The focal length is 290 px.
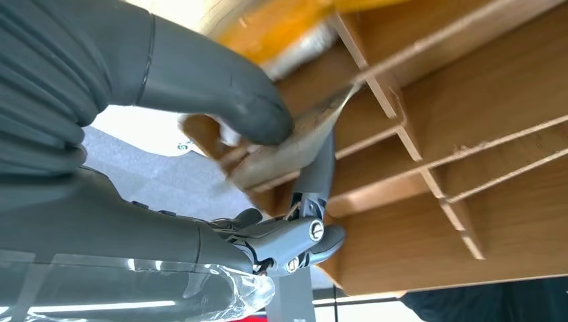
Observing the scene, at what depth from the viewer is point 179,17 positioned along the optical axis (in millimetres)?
191

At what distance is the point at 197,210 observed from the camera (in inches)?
103.66

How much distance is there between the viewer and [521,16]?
131mm

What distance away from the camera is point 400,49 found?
11.6 centimetres

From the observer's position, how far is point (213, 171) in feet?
6.738

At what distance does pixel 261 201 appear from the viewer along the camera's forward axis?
0.191 meters

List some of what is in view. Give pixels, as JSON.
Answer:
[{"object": "room key", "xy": [295, 144]}]

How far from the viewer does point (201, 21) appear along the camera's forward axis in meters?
0.193

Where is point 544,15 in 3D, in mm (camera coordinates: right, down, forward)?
(117, -67, 128)

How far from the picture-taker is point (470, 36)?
14.0 centimetres
